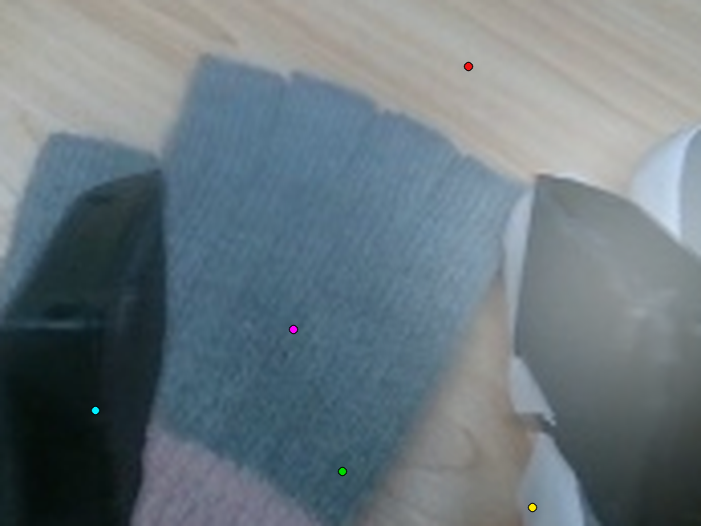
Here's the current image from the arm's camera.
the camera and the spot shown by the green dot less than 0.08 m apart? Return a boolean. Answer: false
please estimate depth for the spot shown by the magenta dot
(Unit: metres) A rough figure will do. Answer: 0.19
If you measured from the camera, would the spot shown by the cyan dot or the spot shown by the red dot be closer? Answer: spot shown by the cyan dot
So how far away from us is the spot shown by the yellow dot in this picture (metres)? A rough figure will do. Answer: 0.17
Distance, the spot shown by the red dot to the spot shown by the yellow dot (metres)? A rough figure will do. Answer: 0.13
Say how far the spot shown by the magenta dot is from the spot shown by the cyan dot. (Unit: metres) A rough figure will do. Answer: 0.12
